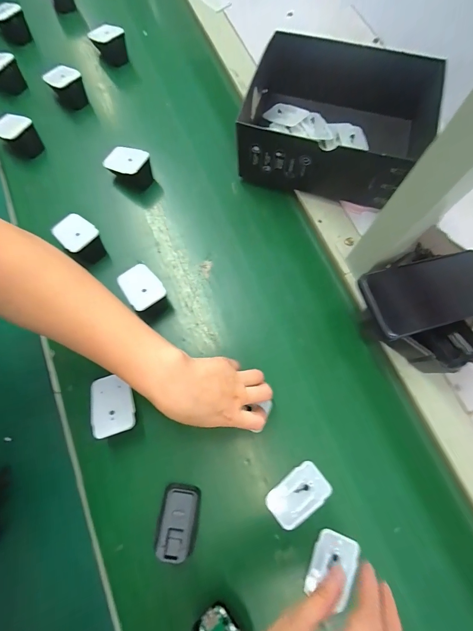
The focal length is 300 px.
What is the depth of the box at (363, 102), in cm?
42.7
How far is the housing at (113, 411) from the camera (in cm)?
33.9
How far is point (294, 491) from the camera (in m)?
0.341
